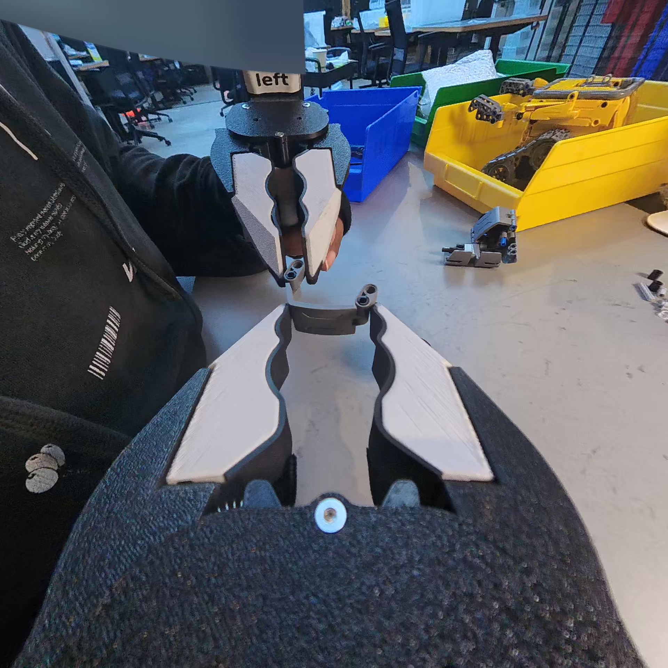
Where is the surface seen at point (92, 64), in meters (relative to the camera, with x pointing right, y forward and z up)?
(-2.564, 2.969, 2.859)

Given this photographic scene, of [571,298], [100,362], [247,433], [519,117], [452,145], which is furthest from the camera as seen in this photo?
[452,145]

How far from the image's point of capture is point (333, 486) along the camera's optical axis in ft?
0.593

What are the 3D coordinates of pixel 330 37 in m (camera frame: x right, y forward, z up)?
(-0.055, 4.645, 4.922)

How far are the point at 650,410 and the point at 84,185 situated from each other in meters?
0.415

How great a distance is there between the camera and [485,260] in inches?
11.80

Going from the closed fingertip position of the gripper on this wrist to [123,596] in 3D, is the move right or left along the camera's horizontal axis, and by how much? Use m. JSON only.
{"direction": "left", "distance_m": 0.032}

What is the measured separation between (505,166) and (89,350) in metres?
0.508

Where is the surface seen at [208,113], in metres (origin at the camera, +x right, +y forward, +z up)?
(-1.873, 4.186, 3.287)

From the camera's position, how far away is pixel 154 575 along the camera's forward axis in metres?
0.044

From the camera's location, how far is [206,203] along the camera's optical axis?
0.300 metres

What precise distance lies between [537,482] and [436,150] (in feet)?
1.682

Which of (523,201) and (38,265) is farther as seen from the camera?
(523,201)

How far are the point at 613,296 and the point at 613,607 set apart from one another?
1.065 feet

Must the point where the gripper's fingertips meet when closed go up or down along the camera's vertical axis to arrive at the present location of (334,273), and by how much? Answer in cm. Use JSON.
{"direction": "up", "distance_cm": 5.8}

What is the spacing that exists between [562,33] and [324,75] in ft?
14.722

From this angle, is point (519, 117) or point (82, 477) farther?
point (519, 117)

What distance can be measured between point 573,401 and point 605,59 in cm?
574.4

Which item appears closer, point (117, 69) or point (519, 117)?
point (519, 117)

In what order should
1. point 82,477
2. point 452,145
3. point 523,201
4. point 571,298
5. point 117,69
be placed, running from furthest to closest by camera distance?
point 117,69 > point 452,145 > point 523,201 > point 571,298 > point 82,477

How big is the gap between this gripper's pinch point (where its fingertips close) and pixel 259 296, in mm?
190

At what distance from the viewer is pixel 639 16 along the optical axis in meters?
3.141

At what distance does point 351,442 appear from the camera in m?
0.199

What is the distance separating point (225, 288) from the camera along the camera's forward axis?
33.5cm

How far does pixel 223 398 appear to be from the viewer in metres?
0.081

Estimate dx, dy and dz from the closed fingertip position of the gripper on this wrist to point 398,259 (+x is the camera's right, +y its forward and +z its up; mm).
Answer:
(79, 190, 77)

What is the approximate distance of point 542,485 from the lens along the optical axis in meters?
0.060
